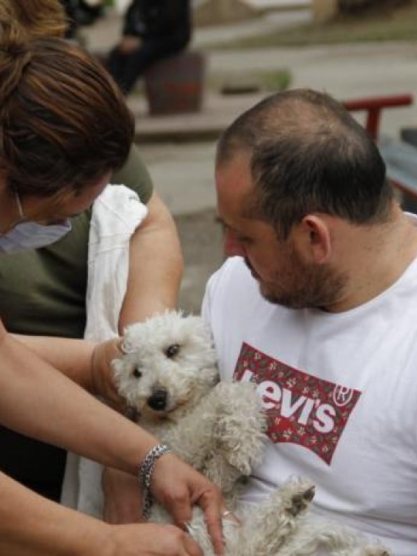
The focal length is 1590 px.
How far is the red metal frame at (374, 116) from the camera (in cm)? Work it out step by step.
Edge pixels: (369, 135), (411, 94)
Actual size ≈ 30.4 cm
Size in the image = sqrt((411 - 369)^2 + (135 - 94)^2) = 59 px
Depth = focal length * actual size / size in the image = 1590 * 30.4 / 59 = 819.3 cm
